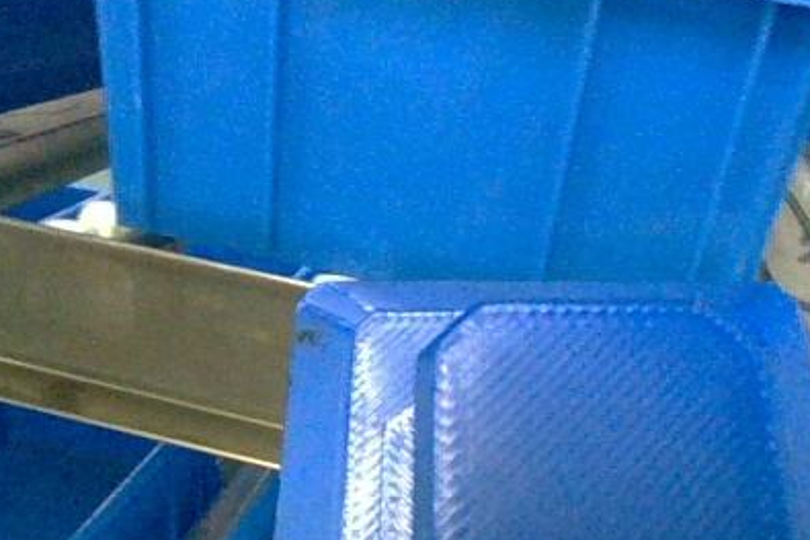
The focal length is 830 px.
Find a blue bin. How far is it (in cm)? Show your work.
Pixel: (361, 85)
Edge pixels: (102, 43), (797, 154)
Apparent size = sqrt((797 - 102)**2 + (154 - 43)**2) = 704 px
True size ~ 29.8 cm
Distance = focal length * true size / apparent size = 830 * 29.8 / 704 = 35.1 cm
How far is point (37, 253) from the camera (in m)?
0.367
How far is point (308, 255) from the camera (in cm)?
38.9
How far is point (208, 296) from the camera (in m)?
0.352
